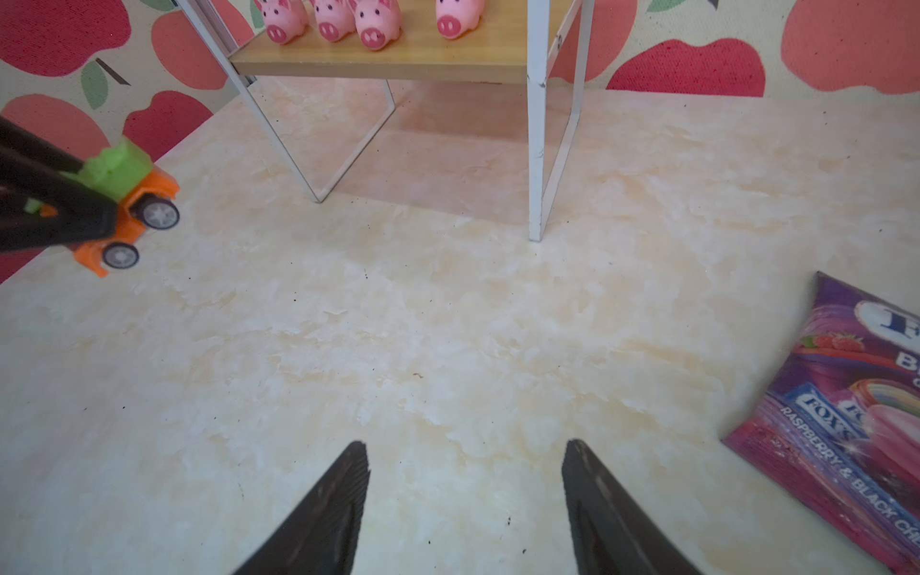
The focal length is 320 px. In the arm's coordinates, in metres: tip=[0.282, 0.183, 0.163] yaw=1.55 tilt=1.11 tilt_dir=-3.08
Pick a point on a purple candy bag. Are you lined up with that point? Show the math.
Purple candy bag: at (829, 436)
Spot straight below the gripper: (502, 496)
Offset right in the picture ~ 0.189 m
Offset up in the picture ~ 0.020 m
Picture right, in the arm's axes = (cos(yaw), sin(yaw)) = (cos(1.55), sin(1.55)) = (0.021, 1.000)
Picture up, in the arm's axes = (-sin(yaw), cos(yaw)) = (-1.000, 0.021)
Move = offset right * picture right + offset up * picture up = 0.189 * (0.021, 1.000) + 0.020 * (-1.000, 0.021) = (-0.016, 0.189) m
Target = tip + move = (0.282, 0.183) + (-0.016, 0.189) = (0.266, 0.372) m
Distance to move = sqrt((-0.016)**2 + 0.189**2) = 0.190 m
Lined up (within 0.02 m)? 0.190 >= 0.02, so no
